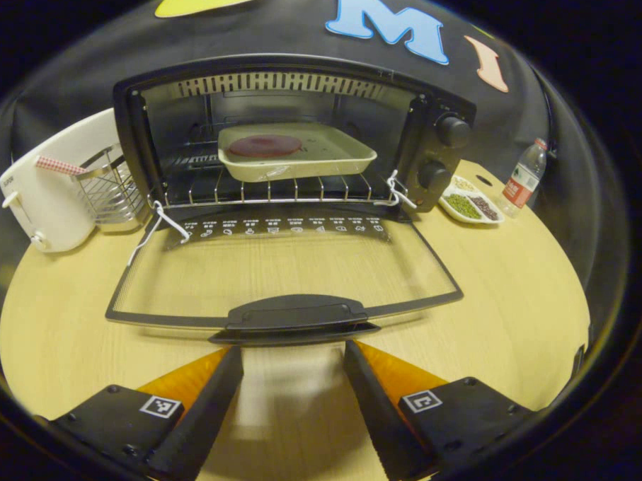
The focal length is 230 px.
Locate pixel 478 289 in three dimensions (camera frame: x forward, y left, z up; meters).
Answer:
(0.219, -0.192, -0.062)

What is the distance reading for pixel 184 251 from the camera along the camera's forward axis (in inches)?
8.03

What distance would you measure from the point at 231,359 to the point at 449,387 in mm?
122

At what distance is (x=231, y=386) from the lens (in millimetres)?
101

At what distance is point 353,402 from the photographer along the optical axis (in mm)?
124

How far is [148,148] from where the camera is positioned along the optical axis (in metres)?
0.151

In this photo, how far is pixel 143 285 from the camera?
0.163 metres

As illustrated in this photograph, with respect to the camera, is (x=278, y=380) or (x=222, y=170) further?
(x=222, y=170)

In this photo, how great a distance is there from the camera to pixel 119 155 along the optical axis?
0.153 metres

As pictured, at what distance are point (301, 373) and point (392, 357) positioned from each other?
68 millimetres

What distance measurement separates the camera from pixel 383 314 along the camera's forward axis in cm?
14.7

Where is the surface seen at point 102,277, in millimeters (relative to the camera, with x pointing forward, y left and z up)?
(159, 238, -45)

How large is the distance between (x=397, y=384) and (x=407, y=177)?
0.726 ft

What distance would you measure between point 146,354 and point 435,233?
355mm

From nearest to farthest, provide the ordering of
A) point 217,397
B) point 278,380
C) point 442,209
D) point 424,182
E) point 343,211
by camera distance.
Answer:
point 217,397 → point 278,380 → point 424,182 → point 343,211 → point 442,209

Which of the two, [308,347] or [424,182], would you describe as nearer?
[308,347]

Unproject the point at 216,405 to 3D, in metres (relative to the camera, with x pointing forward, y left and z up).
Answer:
(0.073, 0.046, -0.091)

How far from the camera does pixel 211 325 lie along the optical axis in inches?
4.84

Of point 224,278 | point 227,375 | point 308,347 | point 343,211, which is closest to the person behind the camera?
point 227,375

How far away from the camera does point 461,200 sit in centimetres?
33.6

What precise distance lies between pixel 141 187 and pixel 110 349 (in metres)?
0.187

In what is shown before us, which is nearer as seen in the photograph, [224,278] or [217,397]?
[217,397]

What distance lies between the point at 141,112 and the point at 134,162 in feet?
0.191
